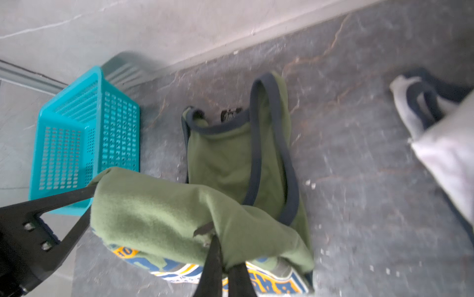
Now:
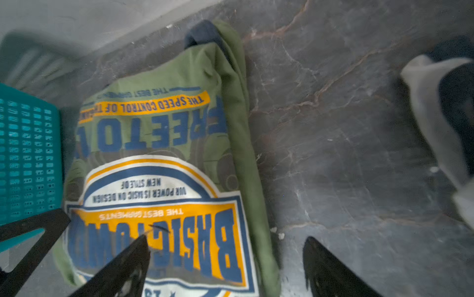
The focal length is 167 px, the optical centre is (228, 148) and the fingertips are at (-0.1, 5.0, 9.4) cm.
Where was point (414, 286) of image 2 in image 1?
[398, 209]
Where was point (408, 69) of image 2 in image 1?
[393, 83]
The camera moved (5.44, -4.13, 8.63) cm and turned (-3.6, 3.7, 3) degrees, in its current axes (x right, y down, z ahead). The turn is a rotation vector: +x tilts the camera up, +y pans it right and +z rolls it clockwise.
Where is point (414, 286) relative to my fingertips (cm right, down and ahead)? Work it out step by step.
In image 1: (398, 209)
Lens distortion: small
Corrected for the turn = (398, 209) rotated by (3.6, -3.7, -3) degrees = (377, 186)
Shift in y = 186 - 286 = -100 px
Pixels from centre = 186 - 148 = 38 px
Depth = (focal length · move down - pixels from centre · move ahead) / shift = (167 · (-4.13) - 38 · 8.63) / (-100) = (-689.71 - 327.94) / (-100) = -1017.65 / (-100) = 10.2 cm
Right of the camera ≈ 11.5 cm
Down from the camera ≈ 7.9 cm
From the fingertips = (right, down, depth) - fingertips = (11.5, 7.9, 10.2) - (-0.1, 5.0, 9.4) = (11.6, 2.9, 0.8) cm
Between the fingers? no
